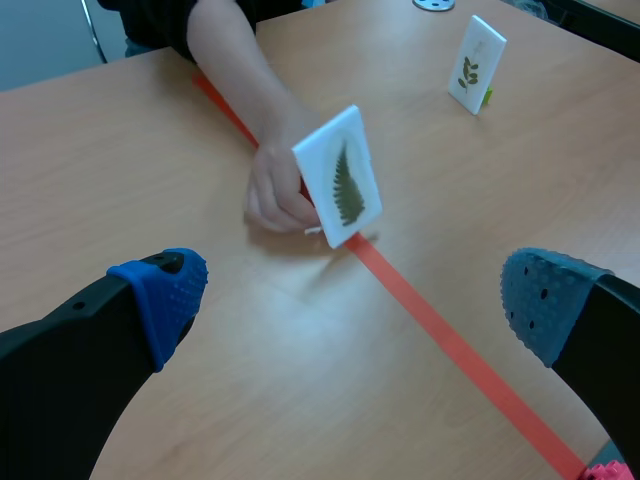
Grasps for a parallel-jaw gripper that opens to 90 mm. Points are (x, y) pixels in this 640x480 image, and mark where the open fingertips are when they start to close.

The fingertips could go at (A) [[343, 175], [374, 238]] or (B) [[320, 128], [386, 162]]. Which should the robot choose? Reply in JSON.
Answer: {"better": "B", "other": "finger_hits_object"}

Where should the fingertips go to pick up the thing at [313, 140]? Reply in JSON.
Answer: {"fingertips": [[290, 180], [374, 145]]}

